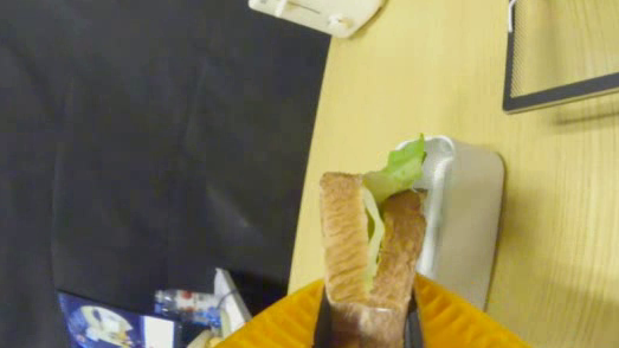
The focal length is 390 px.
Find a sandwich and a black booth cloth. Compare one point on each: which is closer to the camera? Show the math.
Sandwich: at (360, 284), depth ≈ 11.5 cm
Black booth cloth: at (97, 118), depth ≈ 81.5 cm
Comparison: 11.5 < 81.5
Closer: sandwich
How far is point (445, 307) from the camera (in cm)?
11.1
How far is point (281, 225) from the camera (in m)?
1.03
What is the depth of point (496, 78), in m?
0.24
